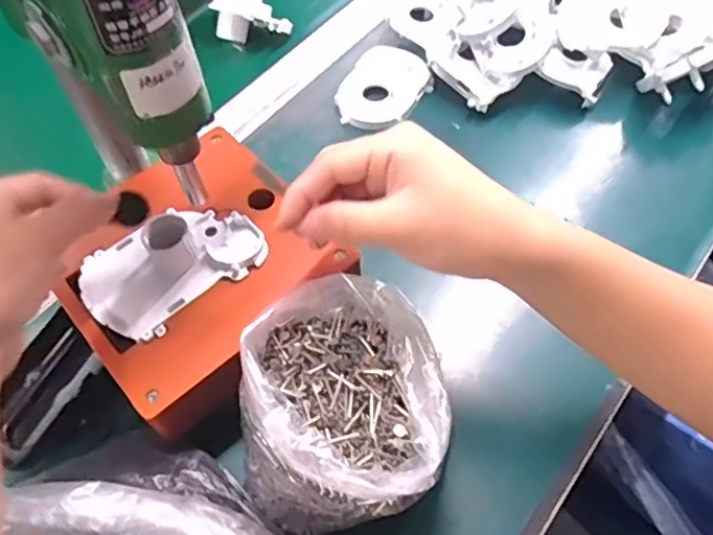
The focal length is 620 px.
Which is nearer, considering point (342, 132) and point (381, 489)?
point (381, 489)

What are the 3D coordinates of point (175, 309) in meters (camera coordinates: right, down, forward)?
(-0.104, 0.024, 0.353)

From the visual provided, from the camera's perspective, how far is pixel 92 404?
37.2 cm

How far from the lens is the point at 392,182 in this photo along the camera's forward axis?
0.28 meters

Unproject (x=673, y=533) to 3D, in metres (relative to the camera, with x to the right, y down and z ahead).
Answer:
(0.265, 0.222, 0.517)

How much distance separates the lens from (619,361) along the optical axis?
12.54 inches

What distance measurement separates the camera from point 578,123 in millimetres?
516

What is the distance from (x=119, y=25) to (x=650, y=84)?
421mm

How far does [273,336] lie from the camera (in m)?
0.33

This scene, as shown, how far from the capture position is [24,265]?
262 mm

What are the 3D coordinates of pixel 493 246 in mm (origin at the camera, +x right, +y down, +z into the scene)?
(61, -10, 275)

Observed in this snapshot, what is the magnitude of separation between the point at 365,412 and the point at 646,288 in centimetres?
14.7

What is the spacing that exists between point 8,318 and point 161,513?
0.12 m

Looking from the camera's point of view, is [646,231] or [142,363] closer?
[142,363]

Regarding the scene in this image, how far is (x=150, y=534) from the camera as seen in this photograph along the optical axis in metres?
0.29

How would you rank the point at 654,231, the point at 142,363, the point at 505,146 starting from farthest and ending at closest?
1. the point at 505,146
2. the point at 654,231
3. the point at 142,363

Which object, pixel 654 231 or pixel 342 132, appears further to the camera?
pixel 342 132

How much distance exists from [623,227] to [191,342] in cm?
32.1

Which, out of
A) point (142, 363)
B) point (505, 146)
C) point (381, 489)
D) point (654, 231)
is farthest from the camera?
point (505, 146)

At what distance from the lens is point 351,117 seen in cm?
52.1

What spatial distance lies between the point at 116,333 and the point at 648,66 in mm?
463

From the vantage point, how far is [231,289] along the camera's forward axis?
0.36m

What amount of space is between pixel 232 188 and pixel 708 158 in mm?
366
